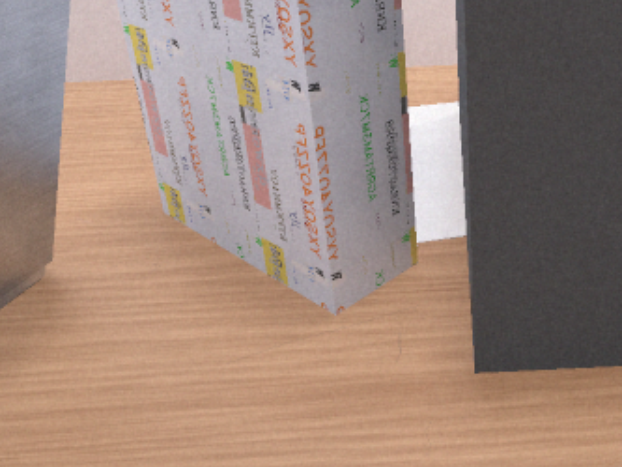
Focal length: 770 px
The box seen at x=268, y=47: more than 60 cm from the lens or not?
No
For the log: distance between the point at x=157, y=333 and the box seen at x=268, y=47? Round it.
15 cm
Tell me the distance from the camera to the point at x=157, y=333. Round it.
41 cm
Estimate the camera's range to the point at x=604, y=187. Round it.
29 cm
Could you work out the distance between the point at x=602, y=271 and the point at x=578, y=223? Round it.
3 cm
